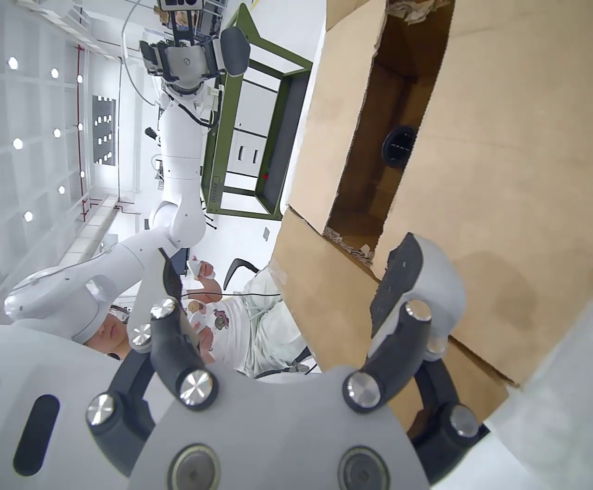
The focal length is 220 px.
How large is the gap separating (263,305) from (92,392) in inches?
26.98

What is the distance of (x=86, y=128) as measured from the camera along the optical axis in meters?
5.210

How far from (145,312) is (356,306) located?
17.8 centimetres

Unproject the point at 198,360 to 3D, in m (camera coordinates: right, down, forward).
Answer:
(-0.027, 0.038, 0.066)

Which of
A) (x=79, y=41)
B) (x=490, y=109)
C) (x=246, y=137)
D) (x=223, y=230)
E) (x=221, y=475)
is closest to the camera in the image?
(x=221, y=475)

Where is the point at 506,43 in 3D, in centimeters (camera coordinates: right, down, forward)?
(12.5, -10.8, 10.6)

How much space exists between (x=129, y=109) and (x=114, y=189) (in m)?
2.122

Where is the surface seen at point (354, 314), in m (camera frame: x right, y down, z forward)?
(0.064, 0.075, 0.210)

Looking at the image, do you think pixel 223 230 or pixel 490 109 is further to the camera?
pixel 223 230

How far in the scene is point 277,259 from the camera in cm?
36.3

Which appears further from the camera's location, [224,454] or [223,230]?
[223,230]

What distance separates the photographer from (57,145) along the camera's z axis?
15.780 ft

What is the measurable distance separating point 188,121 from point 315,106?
27.4 centimetres

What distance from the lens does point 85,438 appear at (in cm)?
19.2

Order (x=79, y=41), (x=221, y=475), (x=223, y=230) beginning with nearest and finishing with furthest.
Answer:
(x=221, y=475) < (x=223, y=230) < (x=79, y=41)

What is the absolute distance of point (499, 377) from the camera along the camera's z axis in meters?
0.113

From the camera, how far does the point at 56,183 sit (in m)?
4.880

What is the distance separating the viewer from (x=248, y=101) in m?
1.753

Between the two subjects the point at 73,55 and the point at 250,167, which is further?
the point at 73,55

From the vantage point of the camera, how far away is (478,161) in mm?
123

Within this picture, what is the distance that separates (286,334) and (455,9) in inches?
33.01

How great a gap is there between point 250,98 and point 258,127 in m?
0.225

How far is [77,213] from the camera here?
218.36 inches
